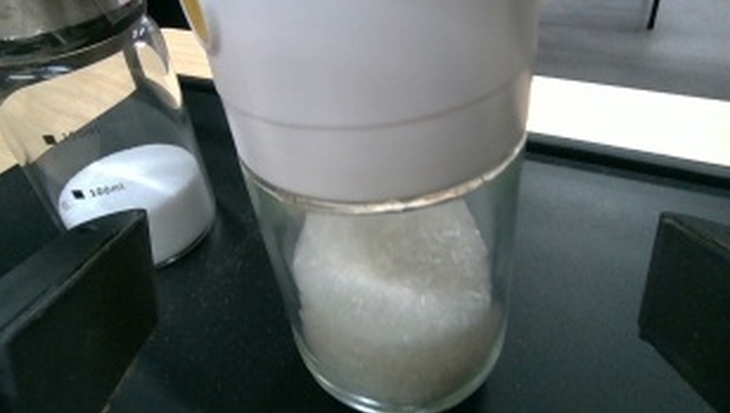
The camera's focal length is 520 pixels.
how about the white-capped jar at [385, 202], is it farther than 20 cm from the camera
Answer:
No
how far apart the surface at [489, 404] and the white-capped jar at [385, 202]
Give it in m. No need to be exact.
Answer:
0.09
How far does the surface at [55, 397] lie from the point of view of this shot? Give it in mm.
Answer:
60
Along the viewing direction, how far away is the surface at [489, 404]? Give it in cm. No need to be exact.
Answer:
14
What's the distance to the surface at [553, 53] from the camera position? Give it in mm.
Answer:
1769
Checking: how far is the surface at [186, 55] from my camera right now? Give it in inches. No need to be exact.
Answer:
15
